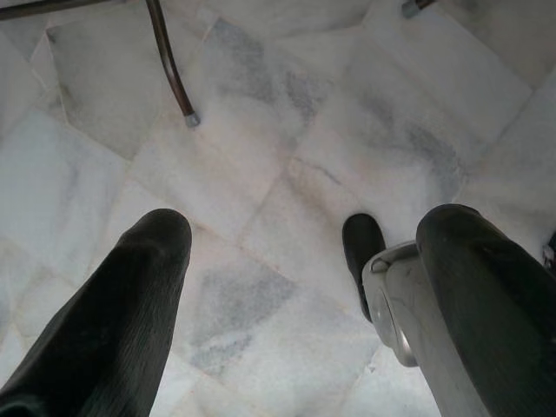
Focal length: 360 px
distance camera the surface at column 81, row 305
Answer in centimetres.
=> 6.2 centimetres.
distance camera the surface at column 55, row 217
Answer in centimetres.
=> 70.5 centimetres.
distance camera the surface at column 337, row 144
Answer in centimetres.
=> 62.4 centimetres.
